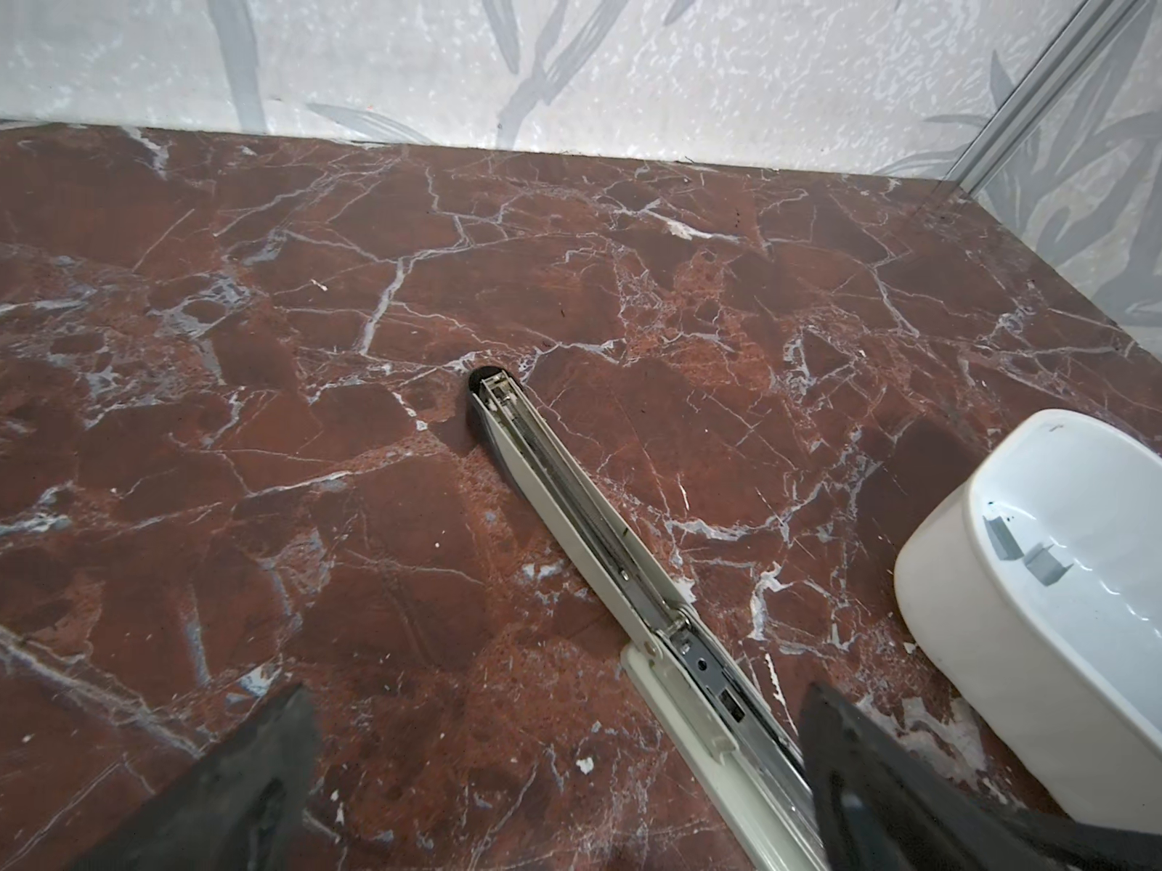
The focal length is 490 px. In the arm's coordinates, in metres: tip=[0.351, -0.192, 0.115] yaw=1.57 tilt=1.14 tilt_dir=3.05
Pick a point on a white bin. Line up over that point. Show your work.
White bin: at (1078, 570)
Going straight down, the gripper lands at: (491, 775)
Error right in the picture ≈ 0.327 m
Error up in the picture ≈ 0.095 m
Picture right, in the arm's axes = (cos(yaw), sin(yaw)) = (cos(1.57), sin(1.57)) = (0.001, 1.000)
Picture up, in the arm's axes = (-sin(yaw), cos(yaw)) = (-1.000, 0.001)
Move = error right × picture right + error up × picture up = 0.327 × (0.001, 1.000) + 0.095 × (-1.000, 0.001) = (-0.095, 0.327) m
Target = tip + move = (0.351, -0.192) + (-0.095, 0.327) = (0.256, 0.135) m
Distance to move = √((-0.095)² + 0.327²) = 0.341 m
Lined up already (within 0.02 m)? 0.341 ≥ 0.02, so no
